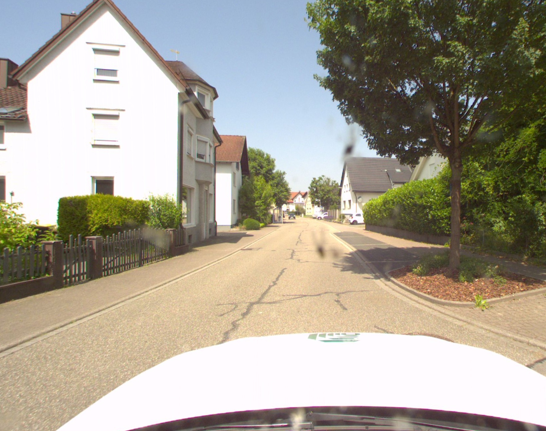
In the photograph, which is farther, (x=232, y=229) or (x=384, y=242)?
(x=232, y=229)

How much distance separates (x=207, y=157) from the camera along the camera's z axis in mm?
18156

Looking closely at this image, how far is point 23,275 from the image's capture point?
6885 millimetres

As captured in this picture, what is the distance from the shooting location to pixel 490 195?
10.9 m

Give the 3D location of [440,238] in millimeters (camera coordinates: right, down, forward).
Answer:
(7938, 1074, 13956)

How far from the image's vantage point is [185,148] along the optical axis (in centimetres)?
1509

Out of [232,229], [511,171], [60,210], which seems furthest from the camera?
[232,229]

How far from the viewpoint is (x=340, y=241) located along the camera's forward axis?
18.0m

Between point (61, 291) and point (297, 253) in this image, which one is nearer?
point (61, 291)

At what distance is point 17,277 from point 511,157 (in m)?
14.1

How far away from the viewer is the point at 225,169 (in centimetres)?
3132

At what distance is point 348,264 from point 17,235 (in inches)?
299

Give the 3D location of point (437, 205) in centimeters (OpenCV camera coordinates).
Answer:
(743, -44, 1332)

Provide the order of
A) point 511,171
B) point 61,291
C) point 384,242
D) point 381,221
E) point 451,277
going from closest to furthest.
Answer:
point 451,277 → point 61,291 → point 511,171 → point 384,242 → point 381,221

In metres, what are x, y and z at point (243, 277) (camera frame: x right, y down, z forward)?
(-0.65, 1.52, 8.26)

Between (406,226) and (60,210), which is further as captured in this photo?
(406,226)

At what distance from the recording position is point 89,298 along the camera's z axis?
673 cm

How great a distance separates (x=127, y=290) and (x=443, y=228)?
12.0 meters

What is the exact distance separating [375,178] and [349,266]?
122 feet

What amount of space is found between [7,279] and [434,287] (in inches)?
308

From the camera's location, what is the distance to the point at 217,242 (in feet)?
59.7

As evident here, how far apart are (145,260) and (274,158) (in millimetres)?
44137

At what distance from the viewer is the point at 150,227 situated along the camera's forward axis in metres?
12.8
